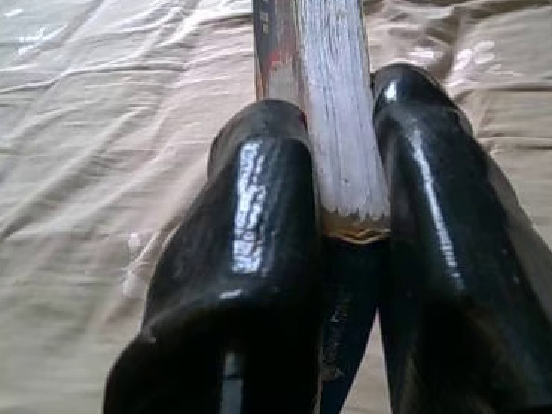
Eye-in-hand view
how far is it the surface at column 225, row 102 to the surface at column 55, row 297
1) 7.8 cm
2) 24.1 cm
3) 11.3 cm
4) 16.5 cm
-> 2)
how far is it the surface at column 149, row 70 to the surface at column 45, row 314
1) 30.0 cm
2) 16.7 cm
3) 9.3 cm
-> 1)
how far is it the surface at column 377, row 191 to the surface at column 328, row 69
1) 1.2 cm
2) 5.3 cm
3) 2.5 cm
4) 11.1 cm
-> 3)
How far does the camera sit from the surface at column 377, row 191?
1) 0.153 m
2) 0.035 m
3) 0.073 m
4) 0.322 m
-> 3)
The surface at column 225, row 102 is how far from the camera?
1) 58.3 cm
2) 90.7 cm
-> 1)
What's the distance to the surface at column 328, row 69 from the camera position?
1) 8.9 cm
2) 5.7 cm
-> 1)
